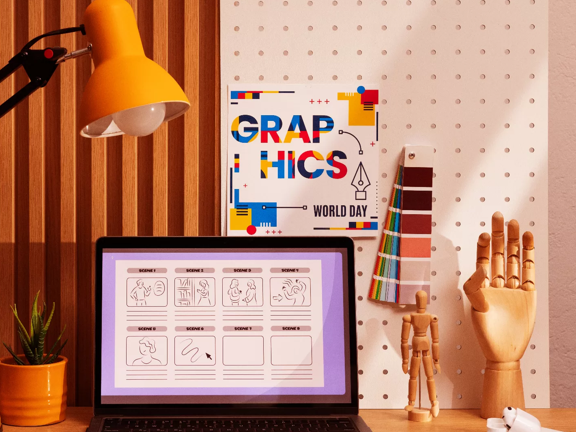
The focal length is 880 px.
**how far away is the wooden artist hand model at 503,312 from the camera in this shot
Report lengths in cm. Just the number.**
112

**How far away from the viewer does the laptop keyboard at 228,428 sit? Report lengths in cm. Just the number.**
103

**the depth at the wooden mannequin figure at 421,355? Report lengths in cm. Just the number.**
112

